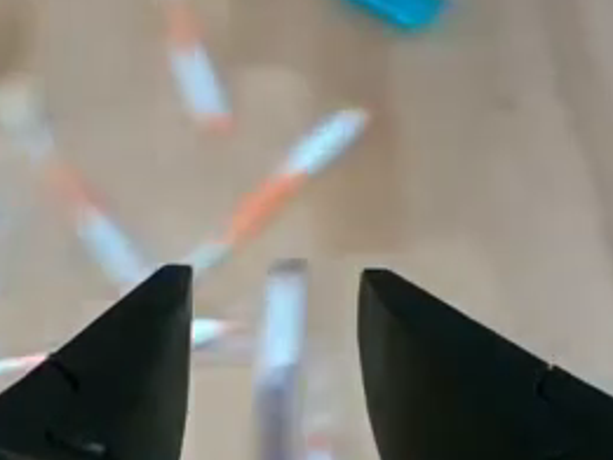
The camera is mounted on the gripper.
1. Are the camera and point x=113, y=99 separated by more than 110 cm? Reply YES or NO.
NO
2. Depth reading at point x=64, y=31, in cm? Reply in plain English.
Depth: 50 cm.
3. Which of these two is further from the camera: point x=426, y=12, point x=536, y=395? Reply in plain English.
Point x=426, y=12 lies farther out.
